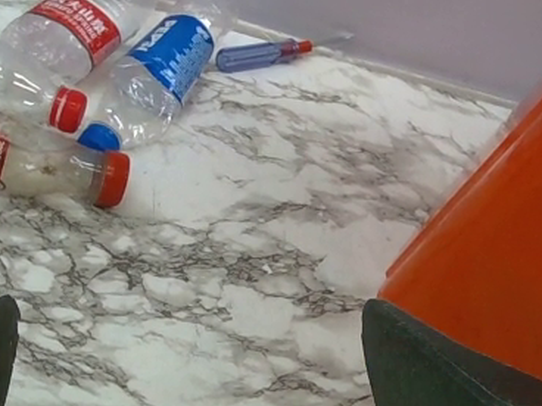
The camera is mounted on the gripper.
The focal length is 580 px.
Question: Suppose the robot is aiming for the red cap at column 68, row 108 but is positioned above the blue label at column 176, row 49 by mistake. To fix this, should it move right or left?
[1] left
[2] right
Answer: 1

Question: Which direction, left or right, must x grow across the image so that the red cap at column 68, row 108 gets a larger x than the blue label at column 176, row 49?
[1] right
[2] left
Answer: 2

